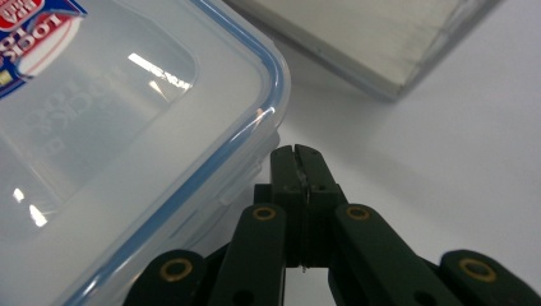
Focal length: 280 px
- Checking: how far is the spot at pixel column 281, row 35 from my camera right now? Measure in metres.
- 0.174 m
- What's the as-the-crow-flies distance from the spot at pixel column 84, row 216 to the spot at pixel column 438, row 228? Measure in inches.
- 7.8 in
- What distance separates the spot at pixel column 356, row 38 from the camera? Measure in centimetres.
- 16.0 cm
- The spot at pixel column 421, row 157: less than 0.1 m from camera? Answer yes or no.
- No
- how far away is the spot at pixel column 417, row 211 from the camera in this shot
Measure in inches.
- 5.9 in
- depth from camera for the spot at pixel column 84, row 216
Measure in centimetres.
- 16.0 cm
